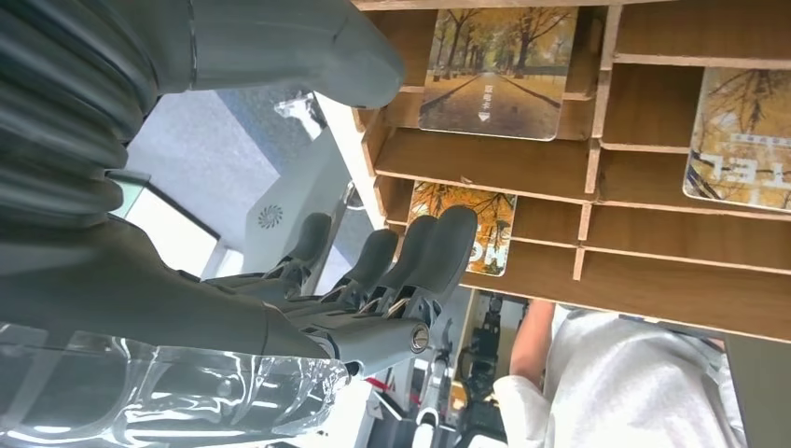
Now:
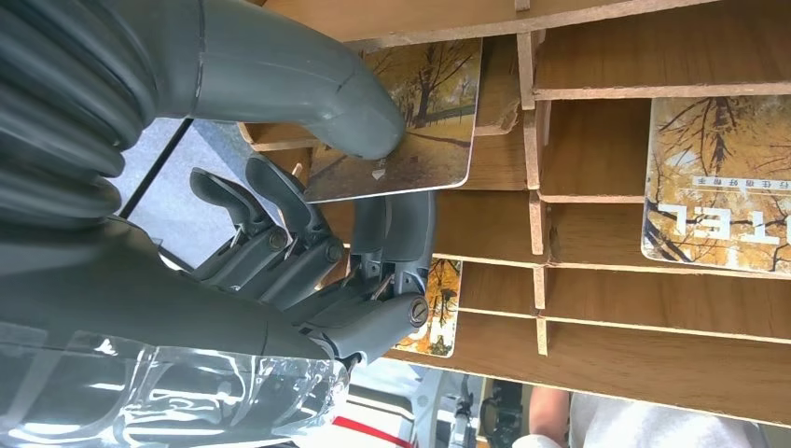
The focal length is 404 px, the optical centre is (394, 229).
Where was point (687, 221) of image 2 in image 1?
[722, 168]
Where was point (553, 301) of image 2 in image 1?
[593, 234]
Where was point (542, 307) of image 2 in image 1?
[584, 238]
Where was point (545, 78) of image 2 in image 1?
[625, 44]
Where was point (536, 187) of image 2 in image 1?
[599, 135]
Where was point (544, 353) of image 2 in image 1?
[577, 278]
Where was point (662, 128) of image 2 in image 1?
[712, 92]
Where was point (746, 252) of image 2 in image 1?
[765, 194]
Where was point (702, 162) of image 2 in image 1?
[741, 122]
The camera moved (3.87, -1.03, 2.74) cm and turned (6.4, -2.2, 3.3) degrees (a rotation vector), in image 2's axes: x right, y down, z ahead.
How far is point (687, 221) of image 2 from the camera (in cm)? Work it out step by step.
In image 1: (722, 168)
Lens distortion: small
Without the rotation = (722, 168) rotated by (-6.4, 2.2, -3.3) degrees = (741, 193)
Shift in x = 741 - 687 = 54 px
Pixels from centre = 741 - 394 = 347 px
Depth = (focal length * move right - pixels from centre * move ahead) / shift = (404 * 3.87 - 347 * 2.74) / 54 = (1563.48 - 950.78) / 54 = 612.7 / 54 = 11.3 cm
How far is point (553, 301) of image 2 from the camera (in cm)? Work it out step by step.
In image 1: (593, 234)
Lens distortion: small
Without the rotation = (593, 234) rotated by (-6.4, 2.2, -3.3) degrees = (615, 268)
Shift in x = 615 - 553 = 62 px
Pixels from centre = 615 - 394 = 221 px
Depth = (focal length * move right - pixels from centre * move ahead) / shift = (404 * 3.87 - 221 * 2.74) / 62 = (1563.48 - 605.54) / 62 = 957.94 / 62 = 15.5 cm
